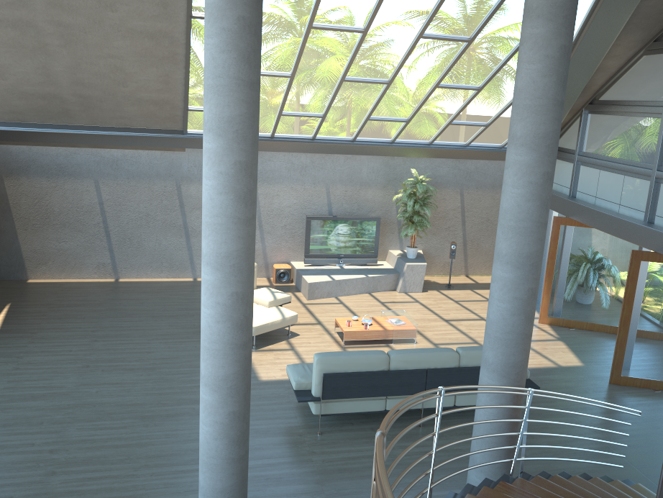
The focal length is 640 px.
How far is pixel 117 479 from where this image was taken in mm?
6237

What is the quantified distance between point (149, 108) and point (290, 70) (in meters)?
2.56

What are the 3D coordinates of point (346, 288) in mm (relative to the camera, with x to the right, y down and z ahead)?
(288, 780, 12464)

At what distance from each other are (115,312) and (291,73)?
4993mm

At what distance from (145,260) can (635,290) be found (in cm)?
886

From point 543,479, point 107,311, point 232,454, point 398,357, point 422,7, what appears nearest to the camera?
point 232,454

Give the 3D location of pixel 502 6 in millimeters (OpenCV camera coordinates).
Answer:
(2185, -3096, 8155)

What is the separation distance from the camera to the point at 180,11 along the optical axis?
7.95m

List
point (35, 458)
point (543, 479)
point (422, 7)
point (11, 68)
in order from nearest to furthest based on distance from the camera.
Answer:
point (543, 479) → point (35, 458) → point (422, 7) → point (11, 68)

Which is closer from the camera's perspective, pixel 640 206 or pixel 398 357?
pixel 398 357

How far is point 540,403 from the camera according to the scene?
8399 mm

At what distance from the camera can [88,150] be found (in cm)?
1202

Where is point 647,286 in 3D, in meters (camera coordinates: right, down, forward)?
(4.35, 0.52, 8.76)

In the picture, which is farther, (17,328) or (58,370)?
(17,328)

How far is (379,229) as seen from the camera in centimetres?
1332

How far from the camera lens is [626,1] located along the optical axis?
8061 mm

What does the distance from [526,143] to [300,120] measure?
21.8 ft

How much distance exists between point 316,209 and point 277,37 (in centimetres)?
519

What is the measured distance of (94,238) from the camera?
40.8 feet

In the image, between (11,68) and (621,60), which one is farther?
(621,60)

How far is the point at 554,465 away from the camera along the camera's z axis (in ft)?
22.7

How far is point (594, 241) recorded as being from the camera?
1103cm

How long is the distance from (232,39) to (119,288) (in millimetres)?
8985
